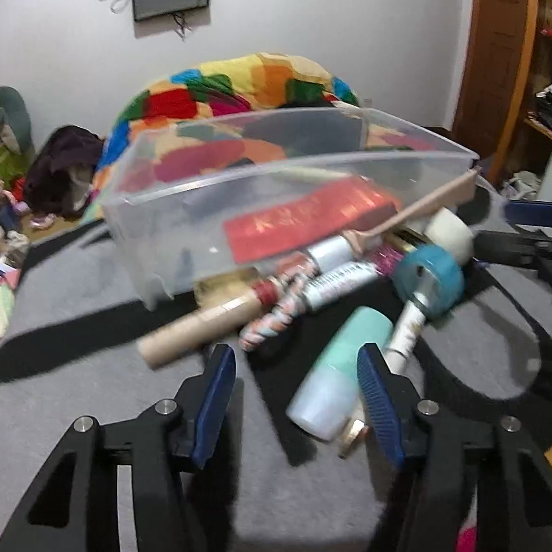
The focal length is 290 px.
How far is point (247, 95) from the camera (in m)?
0.756
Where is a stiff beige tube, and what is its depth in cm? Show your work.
Pixel: (199, 327)
Edges: (192, 312), (207, 341)
Size in pixels = sqrt((207 - 192)^2 + (341 - 312)^2) = 33 px
Real size ≈ 1.7 cm
Distance from the camera = focal length * real size / size in pixels = 290 * 1.7 / 33 = 14.9 cm
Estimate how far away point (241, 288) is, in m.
0.167
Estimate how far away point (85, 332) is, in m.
0.149
